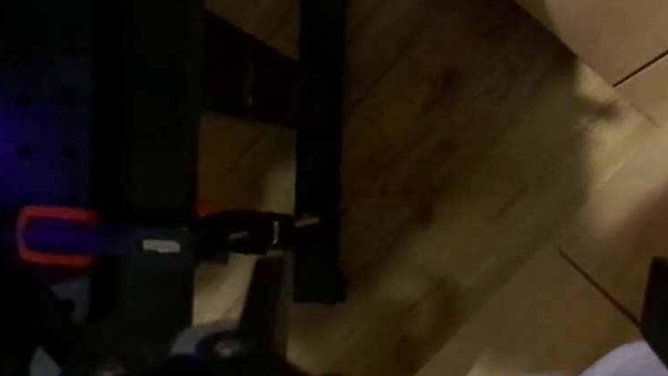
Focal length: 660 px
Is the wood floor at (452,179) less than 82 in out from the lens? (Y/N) Y
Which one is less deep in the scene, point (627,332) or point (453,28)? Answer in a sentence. When point (627,332) and point (453,28) are compared by distance to the camera, the closer is point (627,332).
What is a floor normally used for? A floor is normally used for walking on and for supporting furniture.
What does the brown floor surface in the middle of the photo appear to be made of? Wood or wood-look planks
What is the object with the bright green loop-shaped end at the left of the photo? The loop-shaped end is red, not green.
